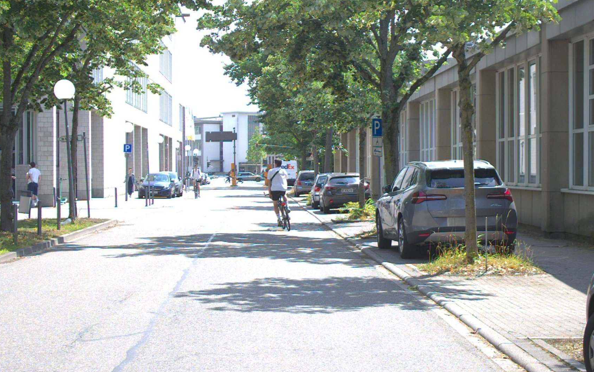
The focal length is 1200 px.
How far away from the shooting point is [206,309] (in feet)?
42.4

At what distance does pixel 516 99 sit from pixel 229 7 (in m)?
8.58

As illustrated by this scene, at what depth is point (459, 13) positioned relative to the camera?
1519 centimetres

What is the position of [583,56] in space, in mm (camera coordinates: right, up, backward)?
(5947, 2664, -24906)

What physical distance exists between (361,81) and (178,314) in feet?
74.5

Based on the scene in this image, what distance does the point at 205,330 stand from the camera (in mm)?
11294

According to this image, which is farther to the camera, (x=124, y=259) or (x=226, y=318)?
(x=124, y=259)

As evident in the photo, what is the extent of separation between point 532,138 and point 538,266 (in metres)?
12.9

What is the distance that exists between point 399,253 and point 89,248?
21.4ft

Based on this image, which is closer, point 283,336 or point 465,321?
point 283,336

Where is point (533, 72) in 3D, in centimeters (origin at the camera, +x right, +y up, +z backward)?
(648, 309, -3286)

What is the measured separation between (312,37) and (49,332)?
63.0 ft

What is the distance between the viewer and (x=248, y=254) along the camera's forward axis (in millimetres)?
21641

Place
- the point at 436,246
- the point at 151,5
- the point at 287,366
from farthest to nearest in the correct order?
the point at 151,5 > the point at 436,246 > the point at 287,366

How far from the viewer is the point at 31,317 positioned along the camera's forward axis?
12332 millimetres

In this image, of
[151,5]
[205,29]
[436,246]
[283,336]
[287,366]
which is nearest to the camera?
[287,366]

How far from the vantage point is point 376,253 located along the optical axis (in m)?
22.3

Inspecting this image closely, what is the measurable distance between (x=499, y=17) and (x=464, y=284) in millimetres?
3518

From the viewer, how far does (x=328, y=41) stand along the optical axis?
28406 millimetres

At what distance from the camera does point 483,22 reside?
1579cm

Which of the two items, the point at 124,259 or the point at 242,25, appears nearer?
the point at 124,259

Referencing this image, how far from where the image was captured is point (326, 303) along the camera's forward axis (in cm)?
1356

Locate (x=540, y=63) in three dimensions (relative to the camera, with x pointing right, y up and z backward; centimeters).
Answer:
(587, 294, -2901)
